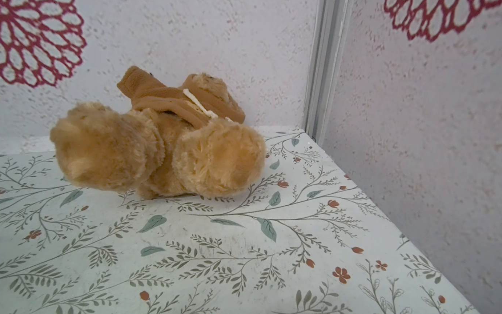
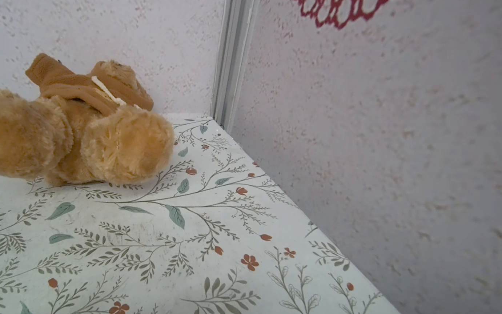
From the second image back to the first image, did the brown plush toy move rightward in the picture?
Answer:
yes
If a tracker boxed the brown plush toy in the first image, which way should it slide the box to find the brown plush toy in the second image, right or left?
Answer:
left
